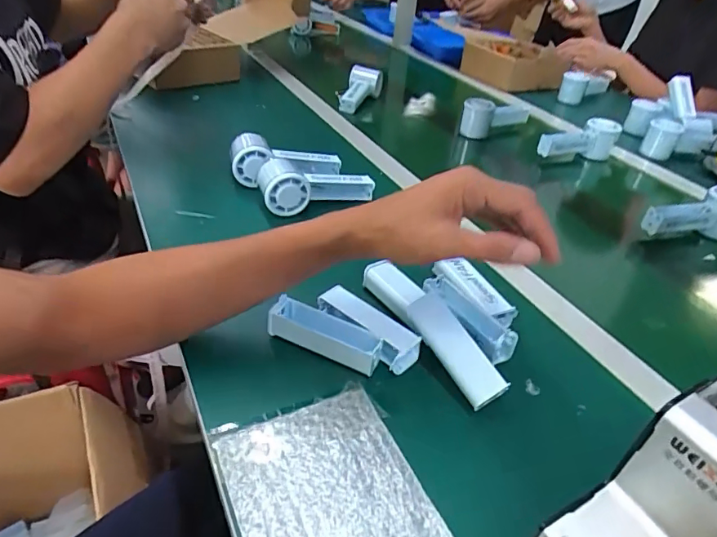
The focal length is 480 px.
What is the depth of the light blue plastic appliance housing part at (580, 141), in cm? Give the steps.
Opposite edges: (541, 136), (617, 140)
Actual span: about 13.4 cm
Span in the image = sqrt((617 - 541)^2 + (140 - 136)^2) = 76 px
Depth = focal length * actual span / span in the image = 480 * 13.4 / 76 = 84.6 cm
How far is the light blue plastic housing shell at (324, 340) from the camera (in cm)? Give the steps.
Opposite edges: (268, 311), (379, 359)
Actual span: about 10.7 cm
Span in the image = sqrt((379 - 268)^2 + (359 - 311)^2) = 121 px
Depth = focal length * actual span / span in the image = 480 * 10.7 / 121 = 42.4 cm
